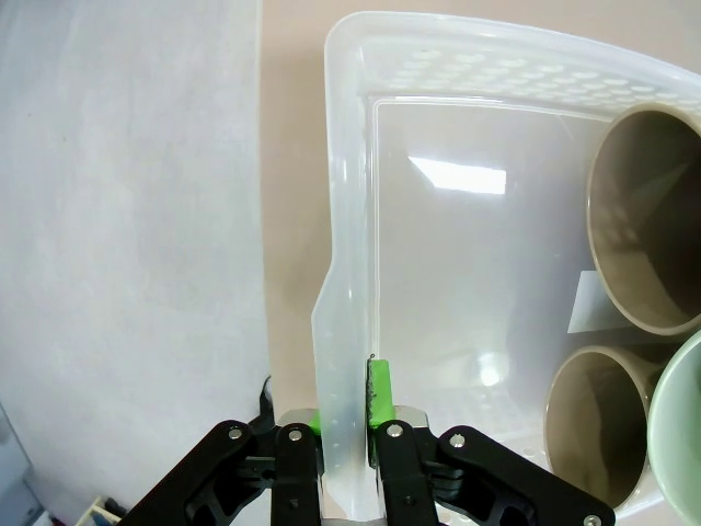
> Looking at this photo, what's the depth of point (307, 121)? No need to be exact.
8 inches
> Next: point (305, 483) or point (530, 267), which is closer to the camera?
Point (305, 483)
> Let me know the depth of point (677, 248). No need to be exact.
6 inches
> Can you estimate how far point (133, 77) is from point (677, 248)? No need to be exact.
54 inches
> Find the depth of point (449, 407). No need to be exact.
9 inches
> whether point (133, 77) is farther from the viewer than point (301, 75)
Yes
